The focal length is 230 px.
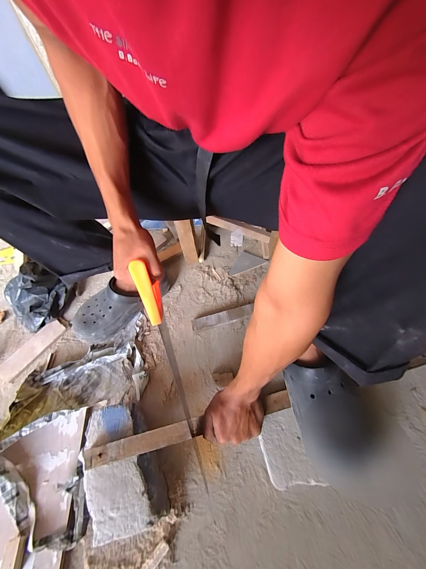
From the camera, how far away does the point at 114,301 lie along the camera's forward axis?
577mm

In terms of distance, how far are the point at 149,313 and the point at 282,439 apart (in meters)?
0.341

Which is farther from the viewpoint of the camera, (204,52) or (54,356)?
(54,356)

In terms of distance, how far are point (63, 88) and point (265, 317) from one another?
39.9 cm

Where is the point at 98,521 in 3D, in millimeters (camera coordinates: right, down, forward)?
(-192, 397, 393)

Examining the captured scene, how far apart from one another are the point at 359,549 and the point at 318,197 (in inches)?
23.70

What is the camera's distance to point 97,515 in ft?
1.301

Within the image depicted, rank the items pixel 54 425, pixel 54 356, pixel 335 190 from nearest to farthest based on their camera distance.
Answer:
pixel 335 190
pixel 54 425
pixel 54 356

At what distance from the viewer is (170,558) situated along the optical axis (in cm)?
41.3

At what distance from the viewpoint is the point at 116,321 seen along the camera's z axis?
0.596 metres

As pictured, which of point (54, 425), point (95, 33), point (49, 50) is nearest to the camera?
point (95, 33)

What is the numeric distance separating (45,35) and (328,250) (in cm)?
41.4

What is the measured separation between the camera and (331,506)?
43.6cm

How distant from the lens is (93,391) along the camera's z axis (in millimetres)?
555

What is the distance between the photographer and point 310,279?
20.5cm

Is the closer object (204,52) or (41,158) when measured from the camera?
(204,52)

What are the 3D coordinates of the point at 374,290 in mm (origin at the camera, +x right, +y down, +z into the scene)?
(164, 6, 239)

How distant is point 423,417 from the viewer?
0.493m

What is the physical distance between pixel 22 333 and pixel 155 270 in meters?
0.573

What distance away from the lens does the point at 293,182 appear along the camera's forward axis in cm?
18.0

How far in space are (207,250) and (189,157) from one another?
0.405m

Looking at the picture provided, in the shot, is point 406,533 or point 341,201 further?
point 406,533

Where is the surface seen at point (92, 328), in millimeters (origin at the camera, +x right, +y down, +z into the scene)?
(-294, 106, 571)
